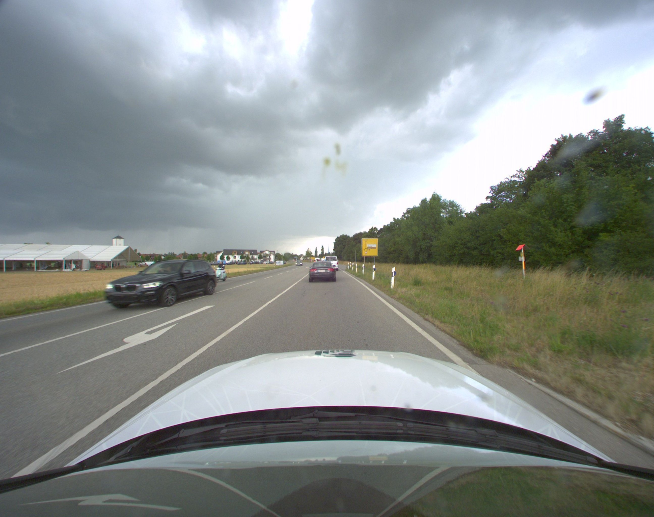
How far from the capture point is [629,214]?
35.7ft

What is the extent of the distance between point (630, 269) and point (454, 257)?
14.4m

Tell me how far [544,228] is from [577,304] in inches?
373

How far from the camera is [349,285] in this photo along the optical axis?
1355cm

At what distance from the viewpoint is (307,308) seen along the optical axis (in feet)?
24.5

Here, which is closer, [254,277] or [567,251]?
[567,251]

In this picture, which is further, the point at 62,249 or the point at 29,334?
the point at 62,249

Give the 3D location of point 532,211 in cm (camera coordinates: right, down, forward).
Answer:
(1200, -269, 1466)

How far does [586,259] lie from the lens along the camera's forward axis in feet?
41.9

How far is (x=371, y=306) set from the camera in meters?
7.64

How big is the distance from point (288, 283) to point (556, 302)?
1295 cm

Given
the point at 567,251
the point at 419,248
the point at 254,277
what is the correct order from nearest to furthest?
the point at 567,251, the point at 254,277, the point at 419,248

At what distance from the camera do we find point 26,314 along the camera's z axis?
791 centimetres

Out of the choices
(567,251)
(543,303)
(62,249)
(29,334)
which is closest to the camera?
(29,334)

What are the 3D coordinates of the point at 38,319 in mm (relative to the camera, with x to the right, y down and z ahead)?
(-8559, 1798, 7154)

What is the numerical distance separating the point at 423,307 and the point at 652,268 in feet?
35.5

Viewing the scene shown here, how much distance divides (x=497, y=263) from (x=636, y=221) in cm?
934

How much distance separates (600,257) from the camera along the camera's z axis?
39.7 ft

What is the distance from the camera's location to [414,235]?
32.2 meters

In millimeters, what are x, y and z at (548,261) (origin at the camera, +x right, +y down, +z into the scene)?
(13239, 248, 14940)

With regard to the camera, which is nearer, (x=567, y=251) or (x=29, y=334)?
(x=29, y=334)

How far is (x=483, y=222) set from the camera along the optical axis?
21.6 m

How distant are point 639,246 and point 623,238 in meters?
0.65
